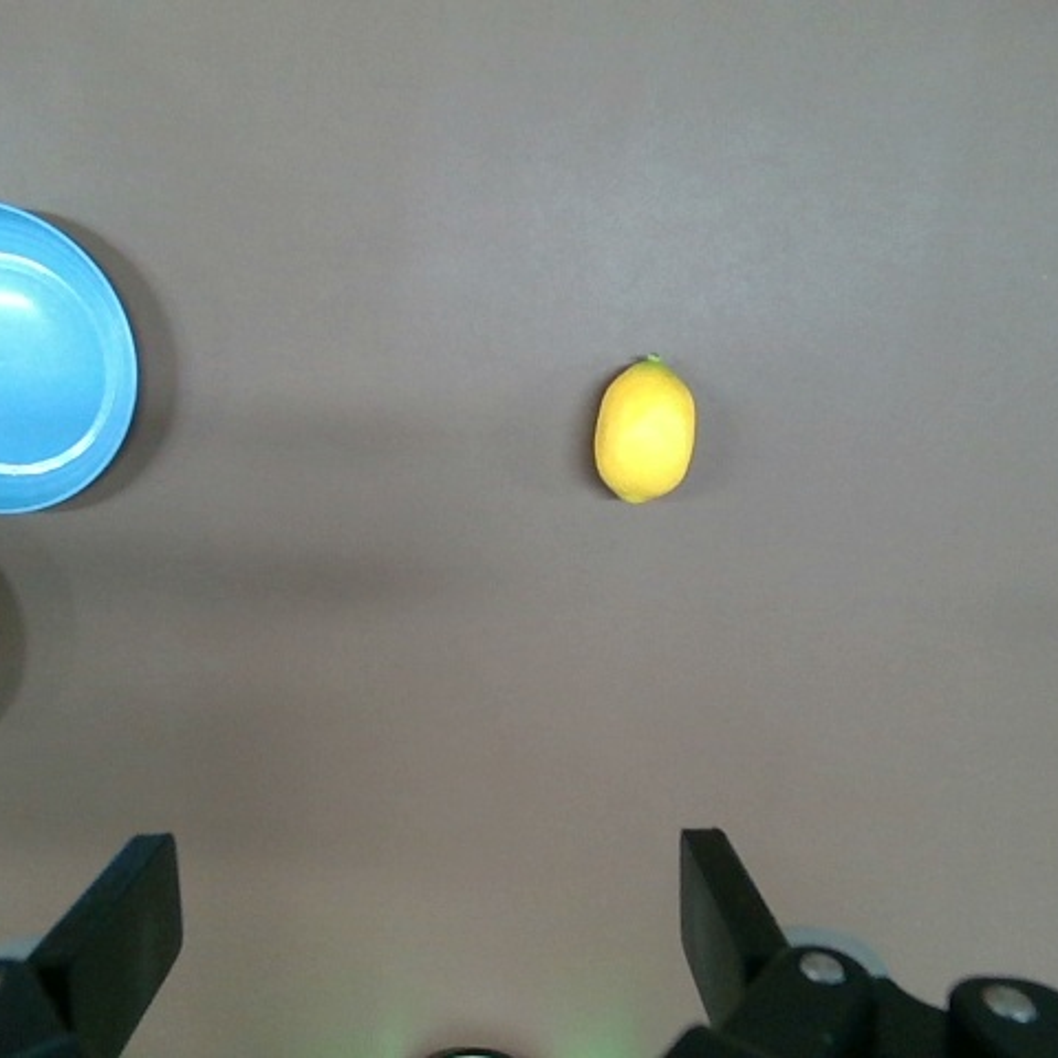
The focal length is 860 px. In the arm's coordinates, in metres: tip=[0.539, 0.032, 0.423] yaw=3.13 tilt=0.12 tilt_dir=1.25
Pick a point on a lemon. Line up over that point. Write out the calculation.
Lemon: at (646, 424)
Where the gripper would land: (487, 479)
Gap right in the picture ≈ 0.098 m
Gap up in the picture ≈ 0.042 m
Picture right, in the arm's axes = (cos(yaw), sin(yaw)) = (cos(3.13), sin(3.13)) = (-1.000, 0.012)
Picture up, in the arm's axes = (-sin(yaw), cos(yaw)) = (-0.012, -1.000)
Move = gap right × picture right + gap up × picture up = 0.098 × (-1.000, 0.012) + 0.042 × (-0.012, -1.000) = (-0.099, -0.041) m
Target = tip + move = (0.539, 0.032) + (-0.099, -0.041) = (0.440, -0.009) m
Length of the move = √((-0.099)² + (-0.041)²) = 0.107 m
Lined up to begin with (within 0.02 m)? 0.107 ≥ 0.02, so no
